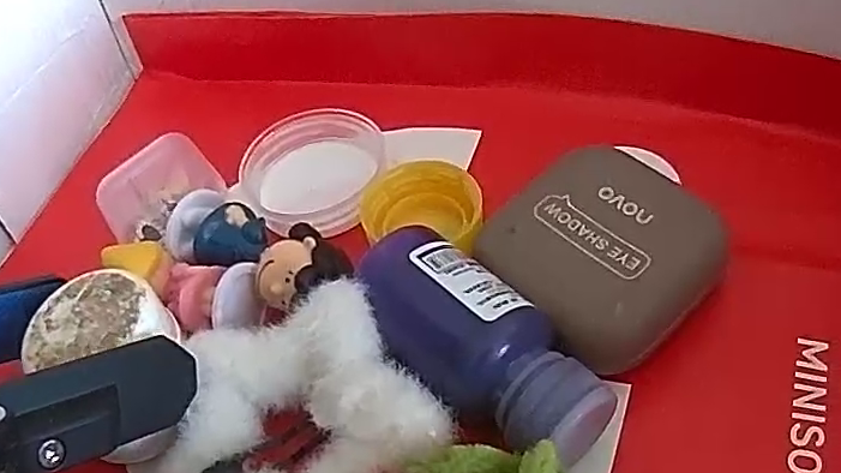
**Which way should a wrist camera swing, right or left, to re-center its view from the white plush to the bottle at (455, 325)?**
right

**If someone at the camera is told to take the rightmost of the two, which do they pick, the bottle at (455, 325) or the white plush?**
the bottle

